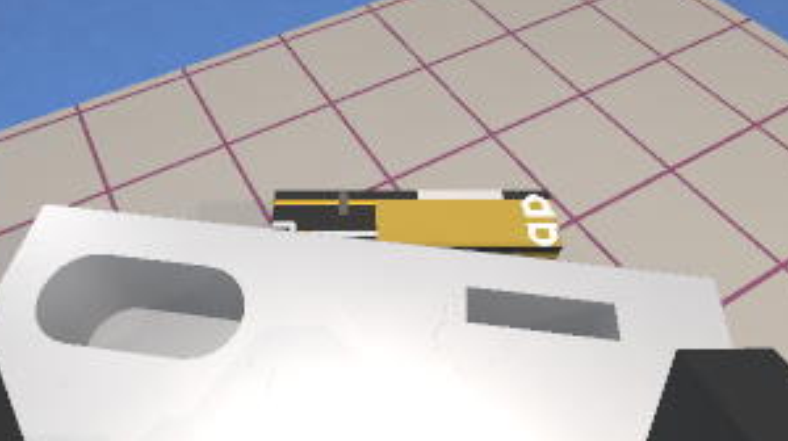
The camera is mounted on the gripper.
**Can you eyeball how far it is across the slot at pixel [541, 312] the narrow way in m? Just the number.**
0.011

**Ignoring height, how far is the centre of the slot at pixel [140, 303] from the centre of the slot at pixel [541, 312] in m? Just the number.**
0.108

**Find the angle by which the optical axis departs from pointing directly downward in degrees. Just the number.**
35

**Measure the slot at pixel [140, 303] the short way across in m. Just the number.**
0.027

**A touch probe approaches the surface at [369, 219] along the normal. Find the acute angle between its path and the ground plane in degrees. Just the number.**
90

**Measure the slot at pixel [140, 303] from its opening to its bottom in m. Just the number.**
0.036

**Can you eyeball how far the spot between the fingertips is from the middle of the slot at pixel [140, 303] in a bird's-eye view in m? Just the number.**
0.069

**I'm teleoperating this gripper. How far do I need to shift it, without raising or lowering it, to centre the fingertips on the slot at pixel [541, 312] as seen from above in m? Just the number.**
0.065

